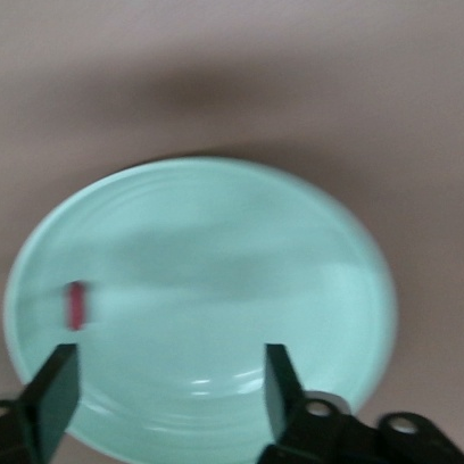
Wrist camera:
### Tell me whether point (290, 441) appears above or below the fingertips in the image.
below

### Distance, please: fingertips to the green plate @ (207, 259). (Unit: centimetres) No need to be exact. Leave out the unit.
8

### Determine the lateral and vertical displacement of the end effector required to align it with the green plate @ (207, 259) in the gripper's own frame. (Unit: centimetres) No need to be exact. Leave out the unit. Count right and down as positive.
1, -2

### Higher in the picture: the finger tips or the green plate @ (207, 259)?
the green plate @ (207, 259)

